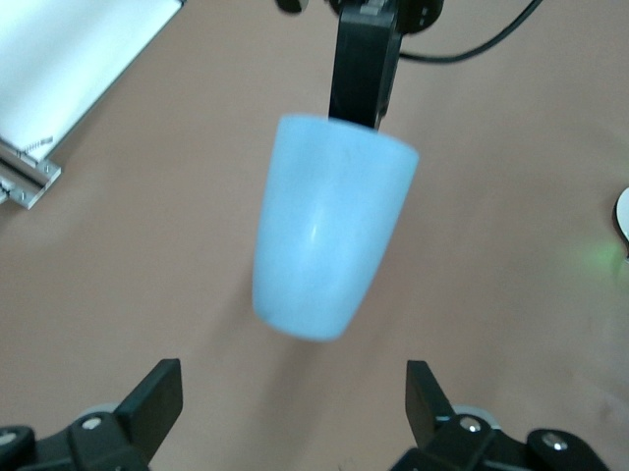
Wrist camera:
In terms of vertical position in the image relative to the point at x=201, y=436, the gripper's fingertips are further up.
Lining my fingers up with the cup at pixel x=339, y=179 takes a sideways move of 2.3 centimetres to the right.
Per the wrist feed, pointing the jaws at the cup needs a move up.
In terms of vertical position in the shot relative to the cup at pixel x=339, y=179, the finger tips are further down.
